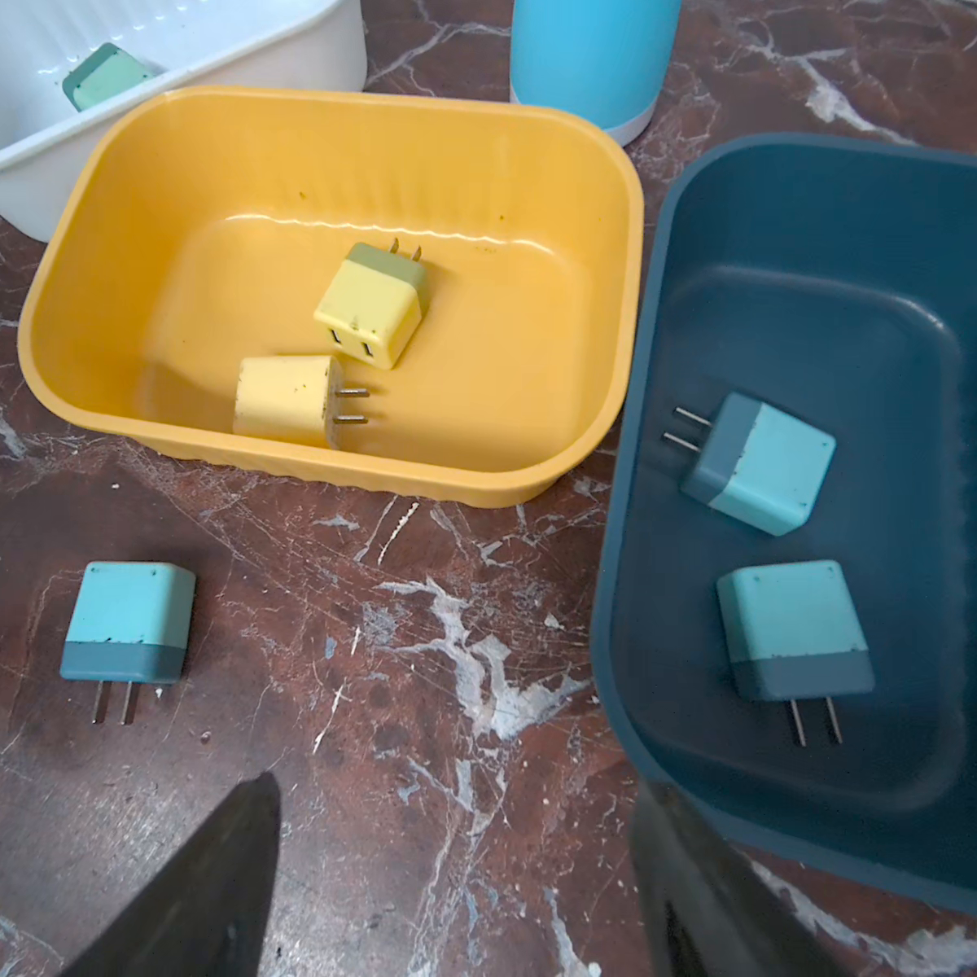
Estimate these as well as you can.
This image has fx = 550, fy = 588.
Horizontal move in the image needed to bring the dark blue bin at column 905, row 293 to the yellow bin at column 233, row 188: left.
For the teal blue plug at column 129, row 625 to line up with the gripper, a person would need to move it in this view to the right.
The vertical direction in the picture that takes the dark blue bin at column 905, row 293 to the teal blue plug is down.
